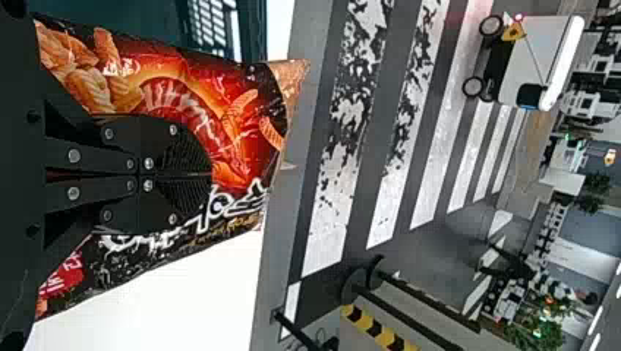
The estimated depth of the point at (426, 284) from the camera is 13.2 feet.
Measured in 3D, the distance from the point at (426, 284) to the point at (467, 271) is 6.6 feet.
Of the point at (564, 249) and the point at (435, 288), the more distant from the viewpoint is the point at (564, 249).
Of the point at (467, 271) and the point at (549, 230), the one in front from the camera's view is the point at (467, 271).
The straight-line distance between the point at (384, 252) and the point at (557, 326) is 25.9 feet.
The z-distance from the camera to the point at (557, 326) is 25.4 feet.
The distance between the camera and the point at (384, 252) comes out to 9.3 feet.
